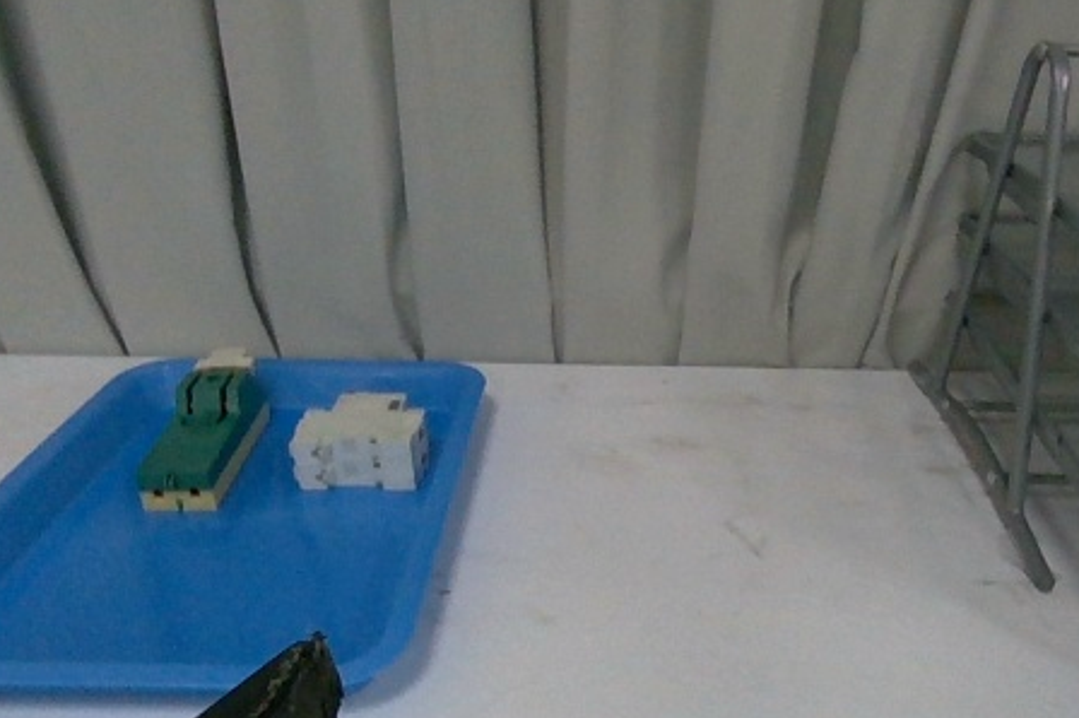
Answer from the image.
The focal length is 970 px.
(1) would the white block located at column 362, row 442 be more than 20 cm across
A) Yes
B) No
Solution: B
(2) would the green-and-cream switch block located at column 198, row 446 be more than 9 cm across
A) No
B) Yes
Solution: A
(3) How far away does the blue tray sit from the point where this was shot?
A) 19.2 cm
B) 11.8 cm
C) 31.2 cm
D) 50.8 cm
Solution: D
